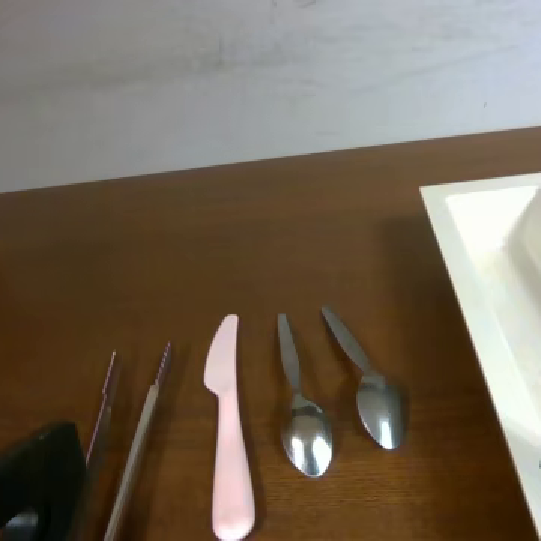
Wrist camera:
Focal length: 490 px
Seen from the wrist camera, the utensil near (377, 395) is offset from the fingertips by 1.4in right.
The horizontal offset in the image from the tool tip to the small spoon near (307, 436) is 0.2in left.
